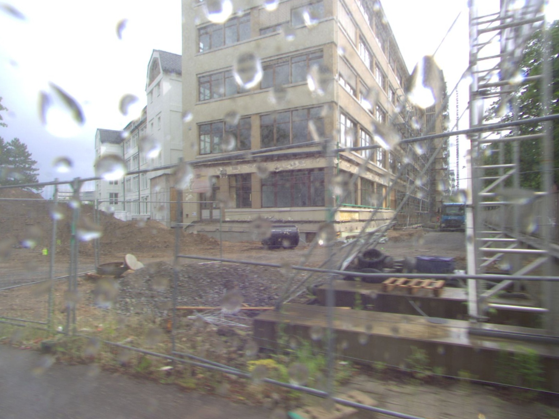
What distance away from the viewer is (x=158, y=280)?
24.2 feet

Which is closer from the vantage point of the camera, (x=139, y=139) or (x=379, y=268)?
(x=379, y=268)

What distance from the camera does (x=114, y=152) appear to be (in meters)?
78.8

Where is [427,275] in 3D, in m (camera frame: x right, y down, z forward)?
(2.90, 1.25, 6.87)

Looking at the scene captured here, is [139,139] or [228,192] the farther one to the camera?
[139,139]

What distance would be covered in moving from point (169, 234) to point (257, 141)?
10.5 m

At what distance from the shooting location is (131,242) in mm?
17090

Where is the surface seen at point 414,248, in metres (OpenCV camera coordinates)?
(7.02, 1.94, 18.35)

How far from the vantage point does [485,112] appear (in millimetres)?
3405

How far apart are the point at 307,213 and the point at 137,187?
5257cm

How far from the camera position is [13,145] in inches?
2893

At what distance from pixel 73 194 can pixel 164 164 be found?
123 feet

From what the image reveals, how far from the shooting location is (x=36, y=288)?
7849mm

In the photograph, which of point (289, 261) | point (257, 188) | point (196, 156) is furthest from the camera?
point (196, 156)

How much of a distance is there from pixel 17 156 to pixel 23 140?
13.3 ft

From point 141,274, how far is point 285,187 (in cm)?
2356

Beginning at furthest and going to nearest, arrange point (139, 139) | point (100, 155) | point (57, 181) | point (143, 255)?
point (100, 155) > point (139, 139) > point (143, 255) > point (57, 181)

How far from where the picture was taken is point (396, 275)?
611cm

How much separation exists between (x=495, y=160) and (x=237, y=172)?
17530 mm

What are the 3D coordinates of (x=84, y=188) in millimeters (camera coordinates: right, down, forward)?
(-2374, -243, 4407)

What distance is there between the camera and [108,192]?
77987mm

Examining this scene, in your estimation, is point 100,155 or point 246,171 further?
point 100,155

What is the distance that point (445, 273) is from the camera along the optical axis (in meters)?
6.63
